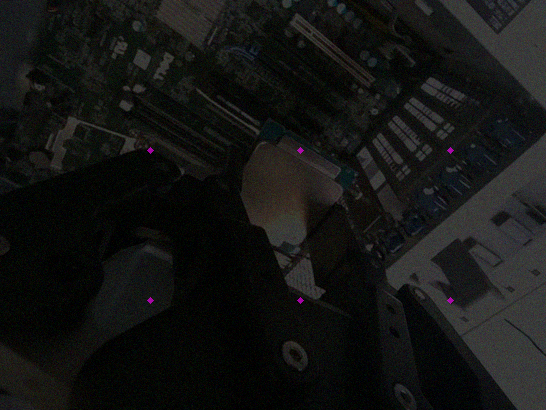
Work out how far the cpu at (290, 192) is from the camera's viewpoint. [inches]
5.8
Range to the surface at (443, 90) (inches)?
10.4
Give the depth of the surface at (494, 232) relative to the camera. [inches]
16.3
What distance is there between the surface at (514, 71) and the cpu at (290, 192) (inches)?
4.9
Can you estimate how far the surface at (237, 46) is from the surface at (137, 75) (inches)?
3.8
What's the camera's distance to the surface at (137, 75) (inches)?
11.8
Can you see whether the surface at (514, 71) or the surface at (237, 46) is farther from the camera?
surface at (237, 46)
